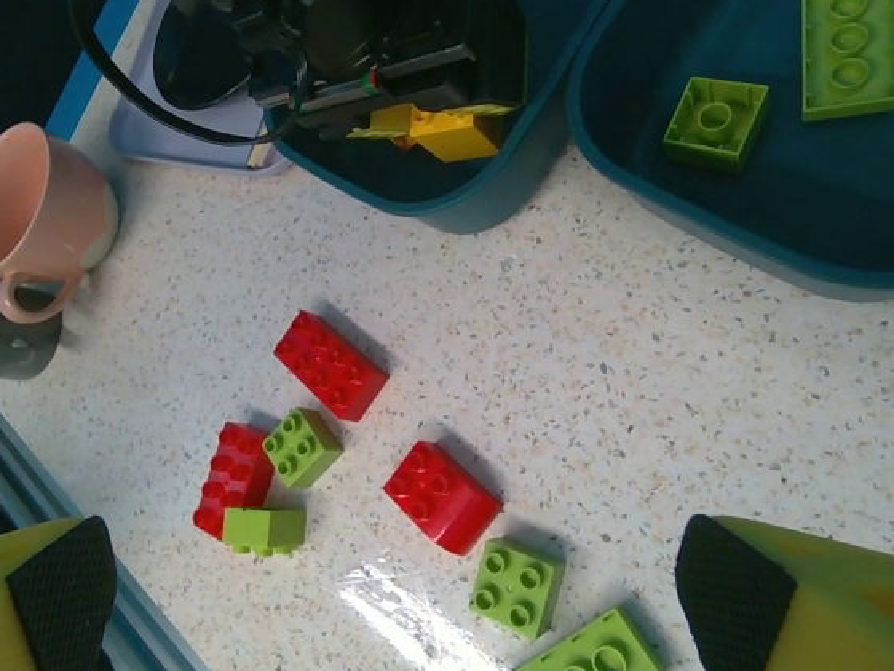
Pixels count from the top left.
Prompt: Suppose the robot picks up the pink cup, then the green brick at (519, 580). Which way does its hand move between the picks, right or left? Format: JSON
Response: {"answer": "right"}

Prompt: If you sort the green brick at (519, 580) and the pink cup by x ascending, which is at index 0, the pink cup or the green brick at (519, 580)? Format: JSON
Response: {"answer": "the pink cup"}

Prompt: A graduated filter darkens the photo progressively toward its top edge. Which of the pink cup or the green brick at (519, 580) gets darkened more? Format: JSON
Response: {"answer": "the pink cup"}

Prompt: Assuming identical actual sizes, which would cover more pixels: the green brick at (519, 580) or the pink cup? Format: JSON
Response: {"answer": "the green brick"}

